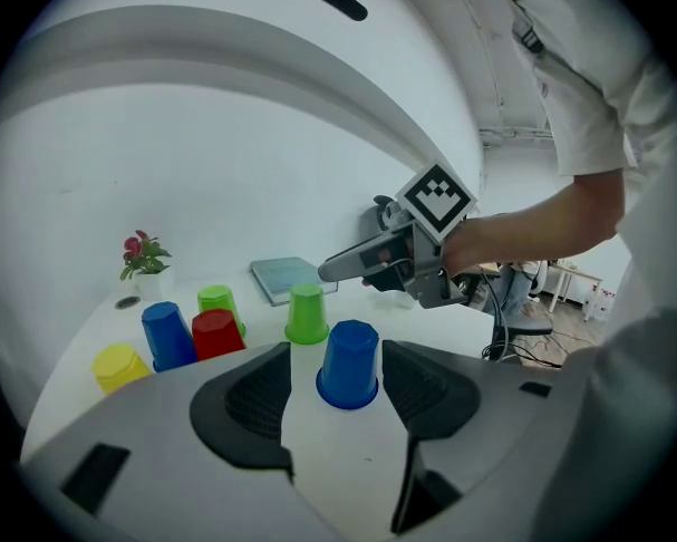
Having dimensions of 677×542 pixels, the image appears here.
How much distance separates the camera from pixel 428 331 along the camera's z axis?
288mm

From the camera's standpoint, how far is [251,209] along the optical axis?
46.1cm

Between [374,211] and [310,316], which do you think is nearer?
[310,316]

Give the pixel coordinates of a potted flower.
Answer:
(146, 260)

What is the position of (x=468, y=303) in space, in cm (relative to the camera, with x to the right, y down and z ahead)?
(83.2, 21.8, 91.4)

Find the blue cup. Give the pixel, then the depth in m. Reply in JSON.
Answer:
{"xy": [348, 365], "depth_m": 0.142}

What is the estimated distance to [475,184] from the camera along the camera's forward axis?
207.8 centimetres

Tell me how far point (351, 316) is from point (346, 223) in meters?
0.498

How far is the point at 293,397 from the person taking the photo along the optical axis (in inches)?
6.31

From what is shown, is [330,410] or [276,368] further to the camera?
[330,410]

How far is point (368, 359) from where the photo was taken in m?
0.144

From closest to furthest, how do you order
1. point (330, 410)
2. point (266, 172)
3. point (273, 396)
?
point (273, 396) < point (330, 410) < point (266, 172)

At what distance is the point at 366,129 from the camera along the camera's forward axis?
2.100 ft

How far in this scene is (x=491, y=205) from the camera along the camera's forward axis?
2795mm

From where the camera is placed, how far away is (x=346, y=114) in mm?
550

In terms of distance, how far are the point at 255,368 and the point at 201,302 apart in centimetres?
19.4

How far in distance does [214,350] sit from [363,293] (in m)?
0.348

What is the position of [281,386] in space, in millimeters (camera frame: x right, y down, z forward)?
(-33, 67, 84)

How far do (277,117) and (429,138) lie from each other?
856 millimetres
